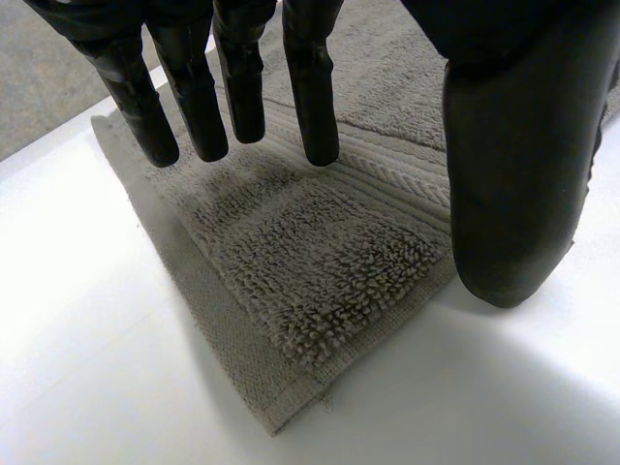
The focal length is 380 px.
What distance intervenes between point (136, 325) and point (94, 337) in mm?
19

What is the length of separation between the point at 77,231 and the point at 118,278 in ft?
0.25

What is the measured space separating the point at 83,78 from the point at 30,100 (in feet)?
0.25

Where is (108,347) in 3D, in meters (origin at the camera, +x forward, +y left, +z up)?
(0.134, 0.072, -0.040)

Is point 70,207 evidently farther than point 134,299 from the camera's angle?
Yes

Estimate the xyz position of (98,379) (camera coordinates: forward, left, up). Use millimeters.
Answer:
(126, 71, -48)

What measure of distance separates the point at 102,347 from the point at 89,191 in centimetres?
16.4

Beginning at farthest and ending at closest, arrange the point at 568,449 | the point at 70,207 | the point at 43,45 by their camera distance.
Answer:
1. the point at 43,45
2. the point at 70,207
3. the point at 568,449

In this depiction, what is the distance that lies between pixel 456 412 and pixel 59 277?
0.18 metres

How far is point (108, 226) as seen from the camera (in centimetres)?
20.1

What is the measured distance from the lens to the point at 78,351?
13.8cm

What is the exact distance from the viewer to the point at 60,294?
0.17 m

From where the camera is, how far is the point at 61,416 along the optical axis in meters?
0.12

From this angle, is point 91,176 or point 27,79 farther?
point 27,79

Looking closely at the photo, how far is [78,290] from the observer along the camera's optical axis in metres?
0.17

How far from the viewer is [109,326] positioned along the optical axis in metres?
0.14

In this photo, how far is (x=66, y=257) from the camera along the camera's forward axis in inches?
7.75

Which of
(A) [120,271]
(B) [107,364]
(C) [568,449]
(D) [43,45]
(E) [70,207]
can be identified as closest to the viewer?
(C) [568,449]

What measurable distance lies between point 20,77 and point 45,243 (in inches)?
16.89

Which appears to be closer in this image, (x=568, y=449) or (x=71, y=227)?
(x=568, y=449)

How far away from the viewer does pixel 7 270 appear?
0.697 ft

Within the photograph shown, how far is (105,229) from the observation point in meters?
0.20

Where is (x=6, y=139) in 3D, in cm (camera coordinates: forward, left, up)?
(52.6, 42.5, 13.5)
